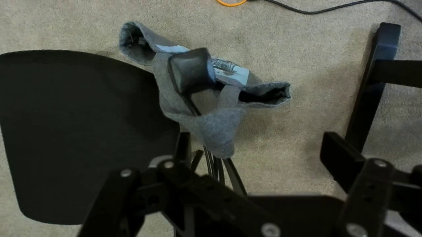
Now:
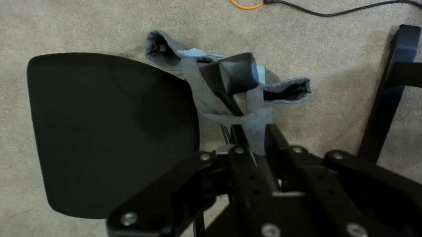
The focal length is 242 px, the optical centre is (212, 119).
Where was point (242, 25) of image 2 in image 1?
[225, 22]
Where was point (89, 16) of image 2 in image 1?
[66, 12]
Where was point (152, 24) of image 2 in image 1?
[133, 20]
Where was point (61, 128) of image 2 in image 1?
[32, 129]
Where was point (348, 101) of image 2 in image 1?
[332, 98]
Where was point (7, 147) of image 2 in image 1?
out of view
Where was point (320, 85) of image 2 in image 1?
[303, 82]
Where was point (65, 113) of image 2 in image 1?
[36, 113]
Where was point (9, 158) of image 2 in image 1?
out of view
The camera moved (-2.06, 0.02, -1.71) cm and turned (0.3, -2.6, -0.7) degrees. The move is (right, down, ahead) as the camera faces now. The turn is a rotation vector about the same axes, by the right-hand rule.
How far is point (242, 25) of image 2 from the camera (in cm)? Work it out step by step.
Match in image 1: (225, 22)
Lens distortion: small
Without the rotation = (225, 22) rotated by (-0.3, 2.6, 0.7) degrees = (237, 23)
Shift in x = 237 − 242 = -5 px, too small to triangulate
Depth ≈ 98.0 cm
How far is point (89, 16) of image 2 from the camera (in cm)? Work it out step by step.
Match in image 1: (66, 12)
Lens distortion: small
Without the rotation = (66, 12) rotated by (-0.3, 2.6, 0.7) degrees = (82, 15)
Shift in x = 82 − 89 = -7 px, too small to triangulate
Depth ≈ 100.1 cm
